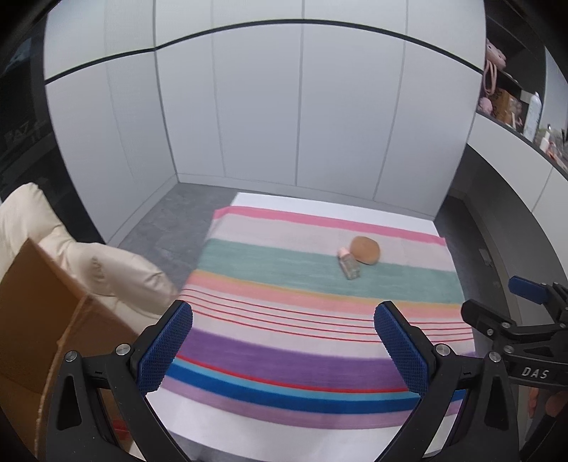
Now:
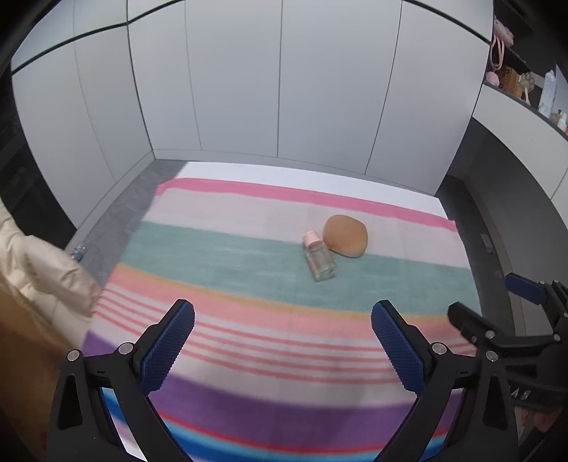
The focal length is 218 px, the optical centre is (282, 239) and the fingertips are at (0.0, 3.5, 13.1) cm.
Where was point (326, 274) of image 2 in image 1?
[354, 275]
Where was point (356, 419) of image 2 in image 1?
[381, 367]
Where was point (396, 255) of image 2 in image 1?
[401, 263]
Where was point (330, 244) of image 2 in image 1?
[355, 256]
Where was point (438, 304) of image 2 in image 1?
[433, 296]
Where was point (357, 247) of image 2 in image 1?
[373, 257]
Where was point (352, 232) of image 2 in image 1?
[369, 248]
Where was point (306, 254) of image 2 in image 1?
[340, 262]
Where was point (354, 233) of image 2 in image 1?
[371, 248]
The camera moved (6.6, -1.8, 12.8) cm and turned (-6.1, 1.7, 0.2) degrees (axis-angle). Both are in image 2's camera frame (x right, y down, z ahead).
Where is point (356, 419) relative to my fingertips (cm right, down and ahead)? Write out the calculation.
In image 1: (381, 367)
Lens distortion: too large to triangulate
Estimated depth ≈ 15.2 cm
Right of the camera ≈ 7.4 cm
Down from the camera ≈ 17.9 cm
From the fingertips = (right, down, depth) - fingertips = (7.4, 17.9, 15.2) - (0.0, 3.5, 13.1) = (7.4, 14.4, 2.1) cm
If I closed now, would that point be between the fingertips? no
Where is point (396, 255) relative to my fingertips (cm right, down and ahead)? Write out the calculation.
In image 1: (401, 263)
Lens distortion: too large to triangulate
Estimated depth ≈ 27.9 cm
Right of the camera ≈ 16.2 cm
Down from the camera ≈ 2.3 cm
From the fingertips = (right, down, depth) - fingertips = (16.2, 2.3, 27.9) - (0.0, 3.5, 13.1) = (16.2, -1.2, 14.8) cm
If I closed now, would that point be between the fingertips? no
